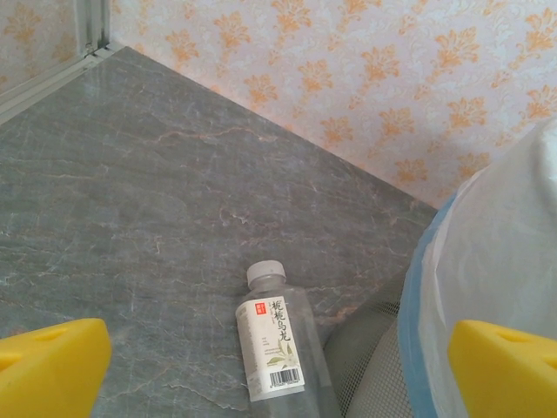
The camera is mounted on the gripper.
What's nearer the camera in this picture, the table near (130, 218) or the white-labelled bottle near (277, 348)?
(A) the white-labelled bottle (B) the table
A
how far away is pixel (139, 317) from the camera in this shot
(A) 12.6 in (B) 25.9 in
A
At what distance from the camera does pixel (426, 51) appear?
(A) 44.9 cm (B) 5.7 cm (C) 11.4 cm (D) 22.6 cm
A
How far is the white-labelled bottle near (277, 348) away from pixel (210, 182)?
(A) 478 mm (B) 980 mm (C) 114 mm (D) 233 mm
D
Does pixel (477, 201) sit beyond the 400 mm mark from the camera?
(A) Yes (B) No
B
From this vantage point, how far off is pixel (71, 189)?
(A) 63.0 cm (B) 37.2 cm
B
